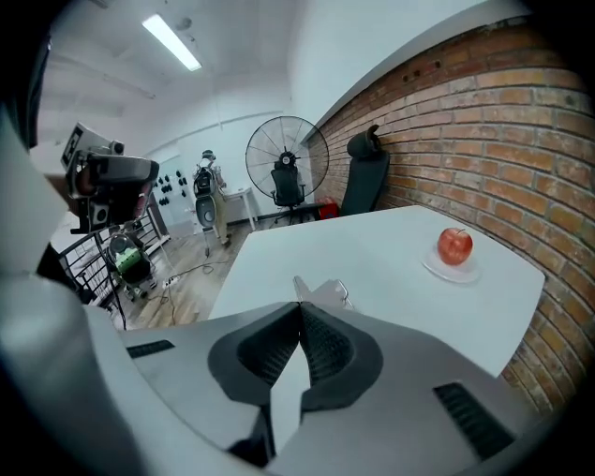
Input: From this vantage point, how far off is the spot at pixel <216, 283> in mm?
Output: 1415 millimeters
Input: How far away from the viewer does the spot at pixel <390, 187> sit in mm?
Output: 736 millimeters
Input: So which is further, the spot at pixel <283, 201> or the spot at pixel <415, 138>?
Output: The spot at pixel <283, 201>
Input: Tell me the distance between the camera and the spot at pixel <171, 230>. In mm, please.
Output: 2961 millimeters
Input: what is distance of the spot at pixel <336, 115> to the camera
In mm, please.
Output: 1068 millimeters
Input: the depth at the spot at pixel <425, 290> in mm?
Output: 200 millimeters
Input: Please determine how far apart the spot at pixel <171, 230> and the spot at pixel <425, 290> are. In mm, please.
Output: 4456 millimeters
